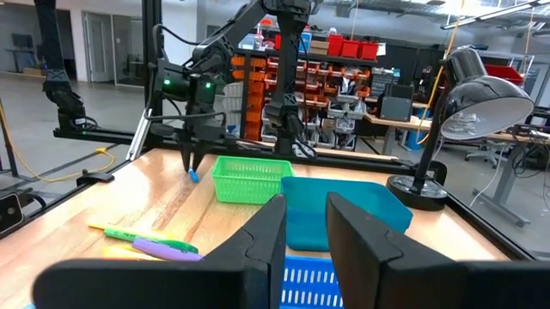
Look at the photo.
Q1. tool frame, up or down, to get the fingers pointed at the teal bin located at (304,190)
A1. down

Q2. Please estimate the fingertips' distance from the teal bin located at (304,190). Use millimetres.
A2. about 390 millimetres

